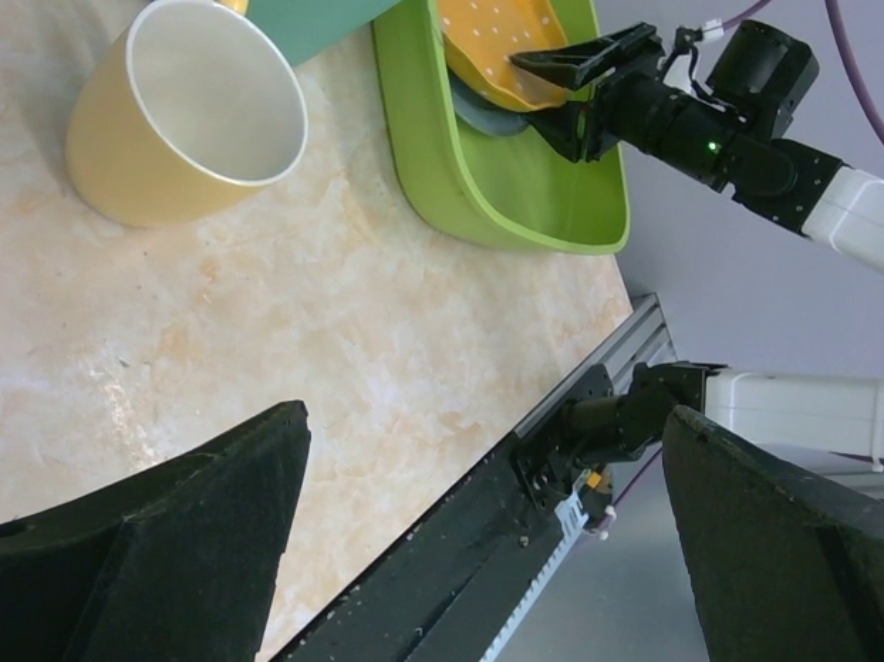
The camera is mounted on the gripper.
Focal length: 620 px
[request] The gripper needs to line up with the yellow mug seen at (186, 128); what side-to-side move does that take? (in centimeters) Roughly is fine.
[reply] For the yellow mug seen at (186, 128): 15 cm to the left.
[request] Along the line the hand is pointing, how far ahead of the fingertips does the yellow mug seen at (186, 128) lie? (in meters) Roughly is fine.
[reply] Close to 0.21 m.
